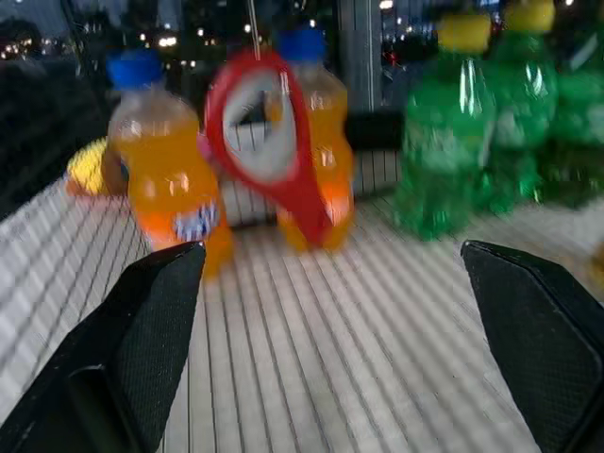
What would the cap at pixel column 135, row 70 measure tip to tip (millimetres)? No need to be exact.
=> 30 mm
